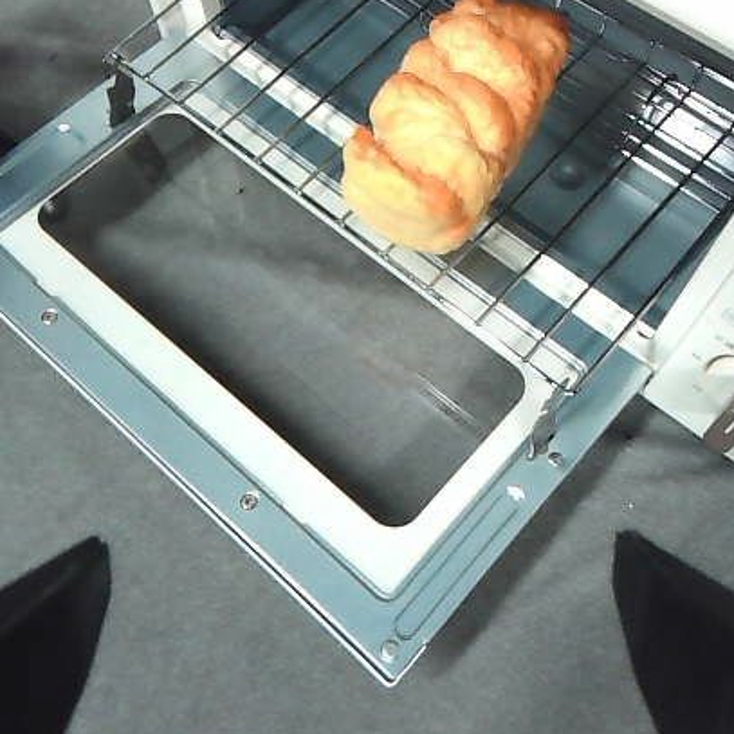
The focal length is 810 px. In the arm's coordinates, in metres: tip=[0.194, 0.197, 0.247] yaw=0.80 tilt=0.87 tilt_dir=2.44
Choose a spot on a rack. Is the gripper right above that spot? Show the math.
Rack: at (276, 51)
Where the gripper would land: (403, 711)
Offset right in the picture ≈ -0.060 m
Offset up in the picture ≈ 0.315 m
Picture right, in the arm's axes = (cos(yaw), sin(yaw)) = (cos(0.80), sin(0.80)) = (0.697, 0.717)
Picture up, in the arm's axes = (-sin(yaw), cos(yaw)) = (-0.717, 0.697)
Move = offset right · picture right + offset up · picture up = -0.060 · (0.697, 0.717) + 0.315 · (-0.717, 0.697) = (-0.268, 0.177) m
New position = tip + move = (0.194, 0.197) + (-0.268, 0.177) = (-0.074, 0.374) m
Distance to move = √((-0.268)² + 0.177²) = 0.321 m
Lined up (within 0.02 m)? 0.321 ≥ 0.02, so no
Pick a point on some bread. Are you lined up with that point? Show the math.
Bread: at (457, 114)
Where the gripper would land: (403, 711)
Offset right in the picture ≈ 0.025 m
Offset up in the picture ≈ 0.185 m
Picture right, in the arm's axes = (cos(yaw), sin(yaw)) = (cos(0.80), sin(0.80)) = (0.697, 0.717)
Picture up, in the arm's axes = (-sin(yaw), cos(yaw)) = (-0.717, 0.697)
Move = offset right · picture right + offset up · picture up = 0.025 · (0.697, 0.717) + 0.185 · (-0.717, 0.697) = (-0.115, 0.147) m
New position = tip + move = (0.194, 0.197) + (-0.115, 0.147) = (0.079, 0.344) m
Distance to move = √((-0.115)² + 0.147²) = 0.187 m
Lined up (within 0.02 m)? 0.187 ≥ 0.02, so no
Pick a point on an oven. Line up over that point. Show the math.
Oven: at (372, 404)
Where the gripper would land: (403, 711)
Offset right in the picture ≈ -0.013 m
Offset up in the picture ≈ 0.131 m
Picture right, in the arm's axes = (cos(yaw), sin(yaw)) = (cos(0.80), sin(0.80)) = (0.697, 0.717)
Picture up, in the arm's axes = (-sin(yaw), cos(yaw)) = (-0.717, 0.697)
Move = offset right · picture right + offset up · picture up = -0.013 · (0.697, 0.717) + 0.131 · (-0.717, 0.697) = (-0.103, 0.082) m
New position = tip + move = (0.194, 0.197) + (-0.103, 0.082) = (0.091, 0.279) m
Distance to move = √((-0.103)² + 0.082²) = 0.132 m
Lined up before moving (within 0.02 m)? 0.132 ≥ 0.02, so no
